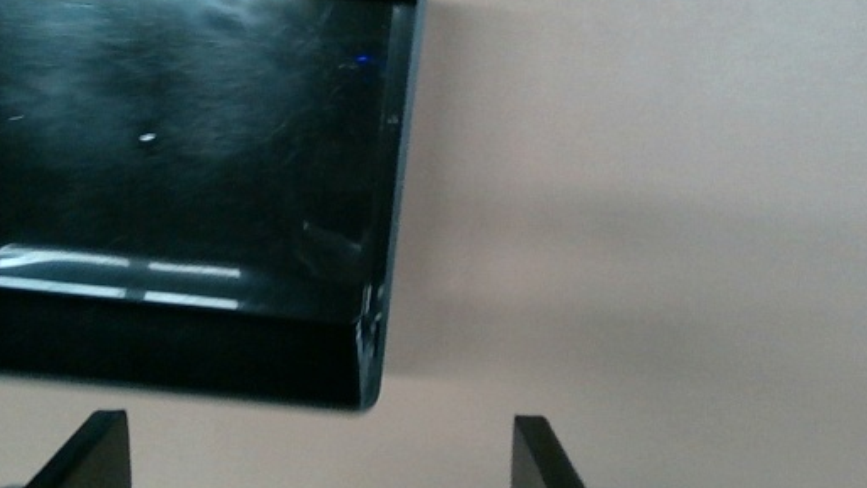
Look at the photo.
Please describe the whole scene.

A glossy, dark, tray-like object with a raised edge comes into view from the upper left, with bright reflections on it. It sits on a plain, pale surface with soft shadows, and the rest of that surface looks empty. Two dark gripper fingertips show at the bottom edge of the picture.

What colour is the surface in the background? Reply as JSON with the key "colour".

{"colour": "beige"}

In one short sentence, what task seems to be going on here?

It isn't clear, but the gripper may be moving near an object to handle it or put something in it.

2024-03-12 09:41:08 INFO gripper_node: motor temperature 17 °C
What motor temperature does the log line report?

17 °C

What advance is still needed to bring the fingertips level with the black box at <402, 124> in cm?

Around 18.1 cm.

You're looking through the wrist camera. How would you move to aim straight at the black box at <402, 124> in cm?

Right by 2.9 cm, then up by 7.5 cm.

